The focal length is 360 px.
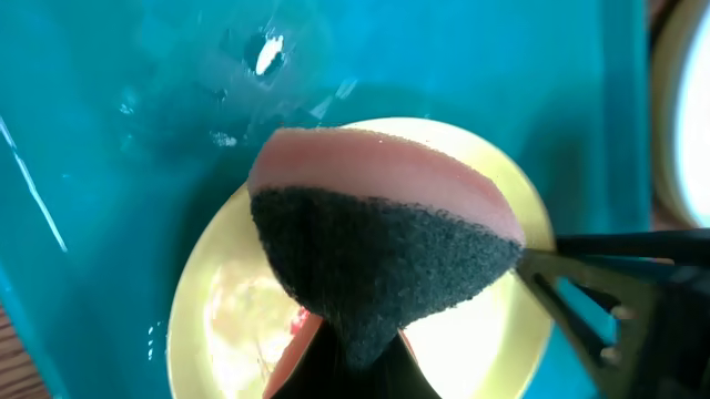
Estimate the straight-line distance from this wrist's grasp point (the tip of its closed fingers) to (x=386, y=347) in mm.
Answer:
27

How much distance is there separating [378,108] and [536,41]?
0.309ft

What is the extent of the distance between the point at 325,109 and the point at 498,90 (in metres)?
0.091

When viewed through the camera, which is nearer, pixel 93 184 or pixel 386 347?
pixel 386 347

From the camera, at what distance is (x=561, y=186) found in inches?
8.13

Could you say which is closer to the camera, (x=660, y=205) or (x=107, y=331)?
(x=107, y=331)

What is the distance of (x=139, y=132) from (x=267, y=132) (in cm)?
4.8

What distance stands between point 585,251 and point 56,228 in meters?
0.231

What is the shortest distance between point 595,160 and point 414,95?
0.124 meters

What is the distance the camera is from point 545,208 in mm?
206

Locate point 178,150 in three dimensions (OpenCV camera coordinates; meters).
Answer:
(-0.071, -0.020, 0.142)

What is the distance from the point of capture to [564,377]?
234 millimetres

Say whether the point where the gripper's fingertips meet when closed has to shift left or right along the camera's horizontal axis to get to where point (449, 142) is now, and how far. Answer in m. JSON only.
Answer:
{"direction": "right", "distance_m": 0.044}

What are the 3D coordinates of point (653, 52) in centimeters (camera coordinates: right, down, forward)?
(17.6, -8.7, 21.1)

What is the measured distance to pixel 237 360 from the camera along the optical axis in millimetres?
162

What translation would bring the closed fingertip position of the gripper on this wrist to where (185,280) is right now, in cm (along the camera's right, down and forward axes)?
(-6.7, -0.1, 4.8)

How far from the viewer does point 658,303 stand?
12.5cm

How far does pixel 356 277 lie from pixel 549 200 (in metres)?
0.177

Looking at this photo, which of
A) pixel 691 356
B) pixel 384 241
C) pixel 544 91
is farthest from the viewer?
pixel 544 91

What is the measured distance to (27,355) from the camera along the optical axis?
0.139 metres

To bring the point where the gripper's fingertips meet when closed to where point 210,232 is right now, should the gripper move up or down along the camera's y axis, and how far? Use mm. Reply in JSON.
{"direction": "up", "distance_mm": 21}

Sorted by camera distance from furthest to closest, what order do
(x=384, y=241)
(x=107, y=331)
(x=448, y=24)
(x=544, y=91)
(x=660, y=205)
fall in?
(x=660, y=205)
(x=544, y=91)
(x=448, y=24)
(x=107, y=331)
(x=384, y=241)

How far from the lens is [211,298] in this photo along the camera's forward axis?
0.506 feet

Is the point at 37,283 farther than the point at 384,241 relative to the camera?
Yes

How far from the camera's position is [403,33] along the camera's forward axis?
0.533ft

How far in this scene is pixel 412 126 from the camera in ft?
0.518

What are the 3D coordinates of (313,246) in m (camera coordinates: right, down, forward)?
(-0.008, 0.009, 0.070)
